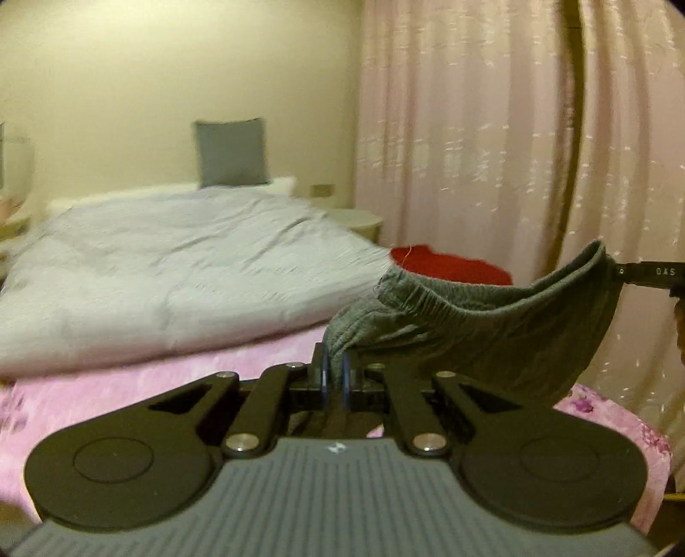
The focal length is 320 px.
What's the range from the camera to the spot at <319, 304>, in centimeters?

84.9 cm

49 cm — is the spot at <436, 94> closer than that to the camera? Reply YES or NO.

NO

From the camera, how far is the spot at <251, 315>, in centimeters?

76.7 cm

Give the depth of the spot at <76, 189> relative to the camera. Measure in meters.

1.188 m

